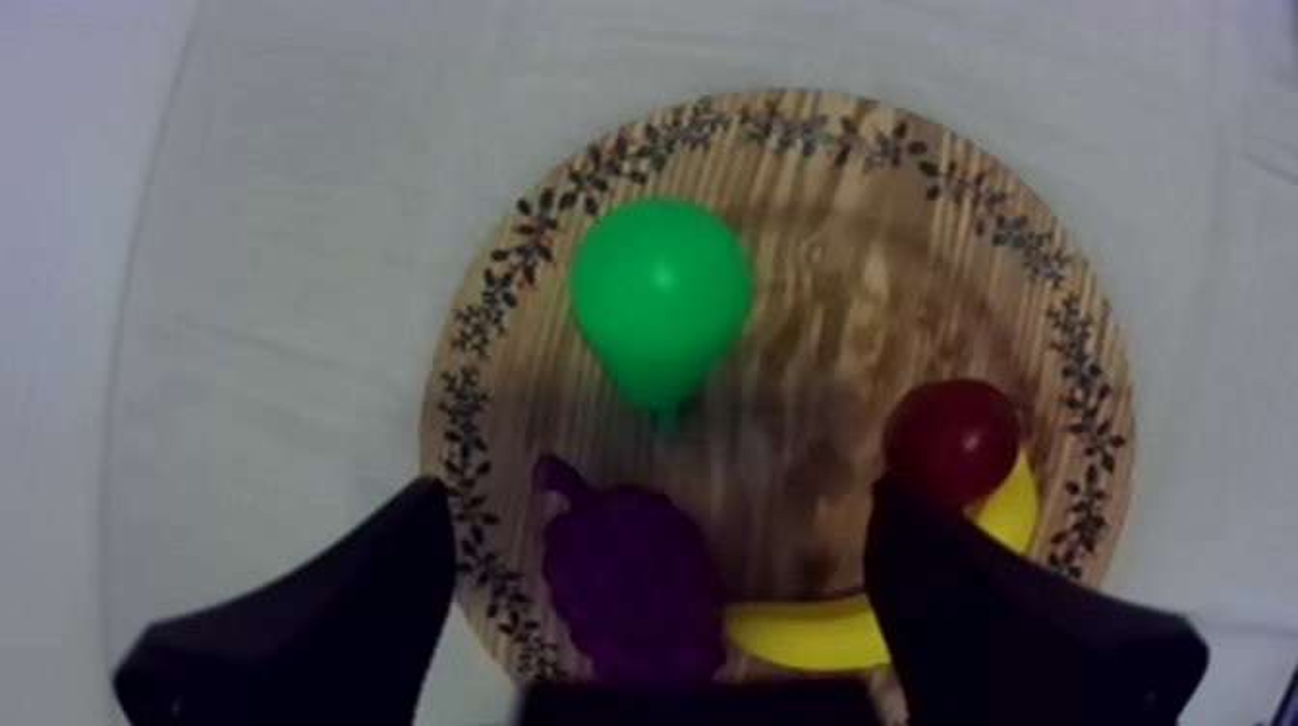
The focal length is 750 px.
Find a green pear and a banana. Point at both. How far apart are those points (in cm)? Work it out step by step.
Green pear: at (659, 300), depth ≈ 27.4 cm
Banana: at (831, 624), depth ≈ 30.0 cm
Gap in the image plane ≈ 15.4 cm
Depth gap = 30.0 - 27.4 = 2.6 cm
Distance = √(gap in the image plane² + depth gap²) = √(15.4² + 2.6²) = 15.6 cm
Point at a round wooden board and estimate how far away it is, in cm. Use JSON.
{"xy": [831, 271], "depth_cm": 32.1}
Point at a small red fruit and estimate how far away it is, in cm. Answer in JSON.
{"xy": [953, 443], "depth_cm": 27.8}
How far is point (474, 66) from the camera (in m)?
0.343
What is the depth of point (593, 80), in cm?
33.5
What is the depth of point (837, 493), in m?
0.322
